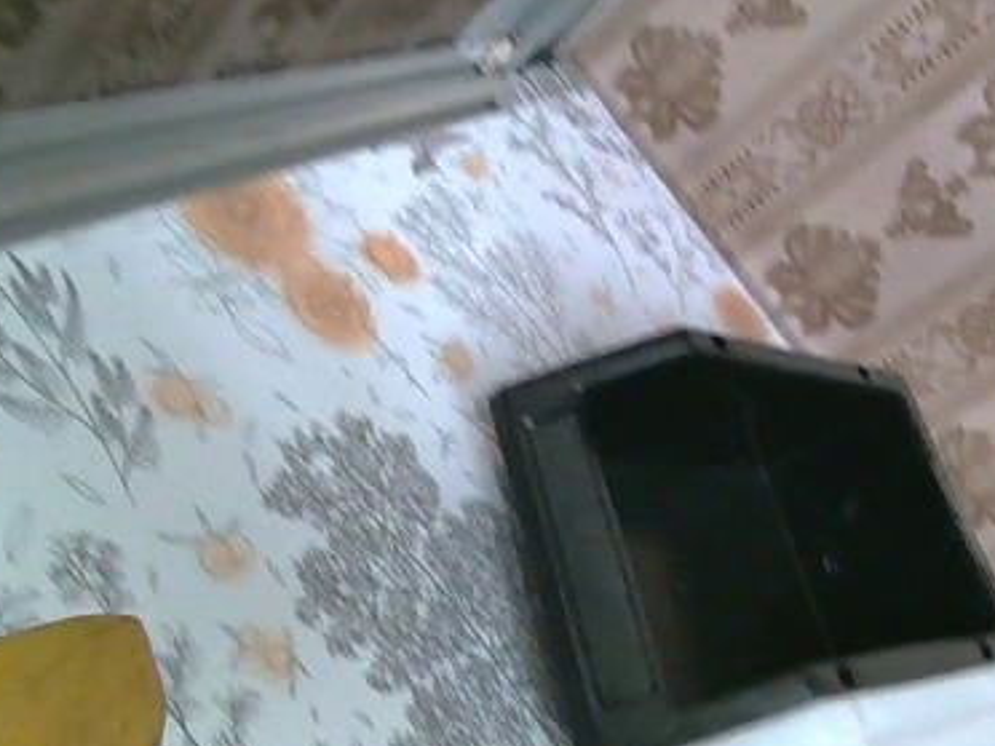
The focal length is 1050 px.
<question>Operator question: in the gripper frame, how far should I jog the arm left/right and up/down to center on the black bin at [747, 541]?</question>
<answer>The gripper should go 36 millimetres to the right and 218 millimetres down.</answer>
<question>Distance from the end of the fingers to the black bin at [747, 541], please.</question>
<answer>Close to 352 millimetres.</answer>
